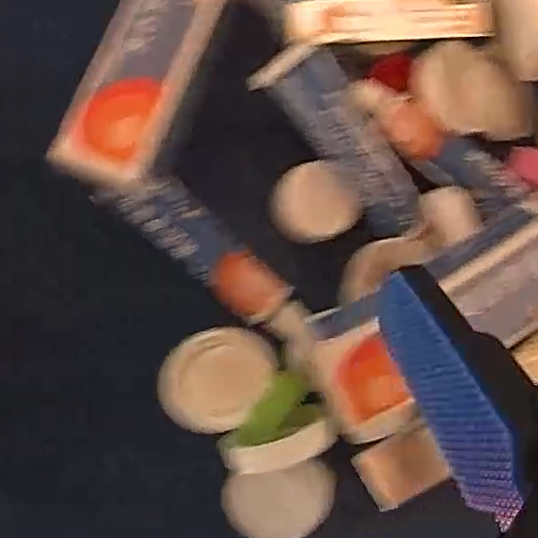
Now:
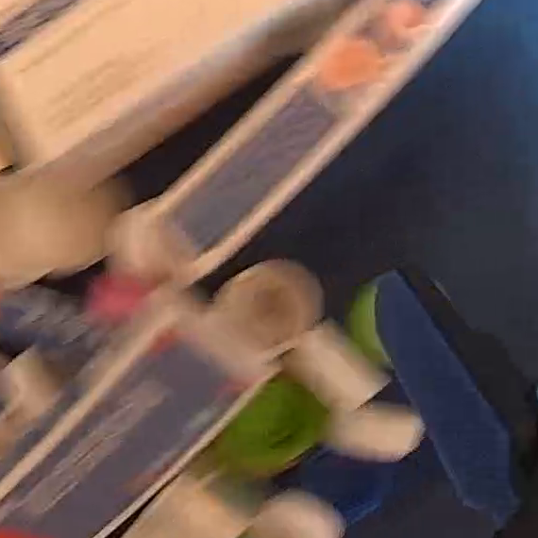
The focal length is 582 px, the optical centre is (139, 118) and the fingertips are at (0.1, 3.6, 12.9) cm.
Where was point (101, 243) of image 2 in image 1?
[528, 124]
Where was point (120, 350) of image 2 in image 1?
out of view
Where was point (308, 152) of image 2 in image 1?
out of view
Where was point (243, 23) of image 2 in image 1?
out of view
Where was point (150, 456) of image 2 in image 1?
out of view
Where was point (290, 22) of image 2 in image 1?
out of view
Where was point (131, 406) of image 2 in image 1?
out of view
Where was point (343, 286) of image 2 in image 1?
out of view
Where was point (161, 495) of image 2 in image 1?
out of view
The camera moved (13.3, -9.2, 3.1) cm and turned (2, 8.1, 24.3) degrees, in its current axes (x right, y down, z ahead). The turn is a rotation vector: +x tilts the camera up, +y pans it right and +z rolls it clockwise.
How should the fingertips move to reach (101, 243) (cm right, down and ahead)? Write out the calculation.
In image 1: (528, 124)
Lens distortion: too large to triangulate
Depth ≈ 19.7 cm
Right of the camera = (x − centre x) × depth / focal length = (101 − 139) × 19.7 / 582 = -1.3 cm
Down from the camera = (y − centre y) × depth / focal length = (243 − 118) × 19.7 / 582 = 4.2 cm
Offset = (right, down, depth) − fingertips = (-1.3, 4.2, 19.7) − (0.1, 3.6, 12.9) = (-1.4, 0.6, 6.8) cm
Between the fingers? no
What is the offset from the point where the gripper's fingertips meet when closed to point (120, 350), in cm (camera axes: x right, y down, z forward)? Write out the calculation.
In image 1: out of view, so can't triangulate
Depth ≈ 15.3 cm
Right of the camera ≈ -0.5 cm
Down from the camera ≈ 6.5 cm
Offset = (right, down, depth) − fingertips = (-0.5, 6.5, 15.3) − (0.1, 3.6, 12.9) = (-0.6, 2.9, 2.4) cm
Between the fingers? no
